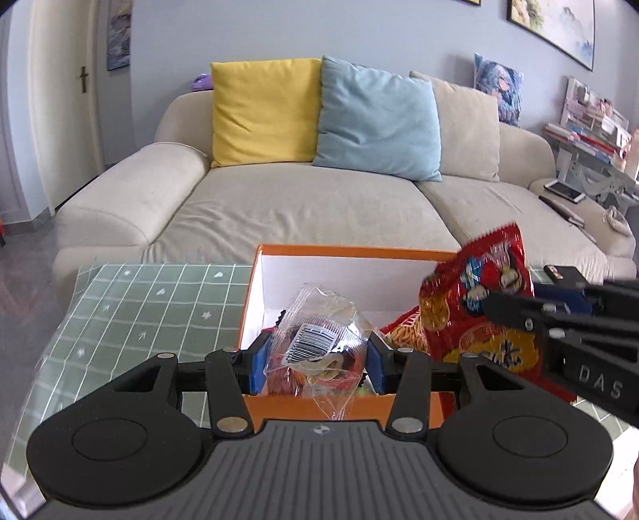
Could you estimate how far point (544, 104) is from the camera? From the viewpoint of this photo, point (544, 104) is 115.2 cm away.
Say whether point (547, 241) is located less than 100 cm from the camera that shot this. Yes
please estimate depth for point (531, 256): The distance between the lens and point (531, 256) is 62.9 cm.
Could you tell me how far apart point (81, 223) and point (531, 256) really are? Between point (81, 223) and point (531, 256), the distance is 111.4 cm.
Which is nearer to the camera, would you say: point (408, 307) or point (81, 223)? Between point (408, 307) and point (81, 223), the one closer to the camera is point (408, 307).
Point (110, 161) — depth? The picture puts point (110, 161) at a depth of 206.2 cm.
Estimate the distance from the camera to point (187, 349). Along the camera's viewing axis, point (187, 349) is 36.0 cm out.
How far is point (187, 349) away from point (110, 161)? The segment joining point (187, 349) and point (110, 161) has a length of 264.1 cm.
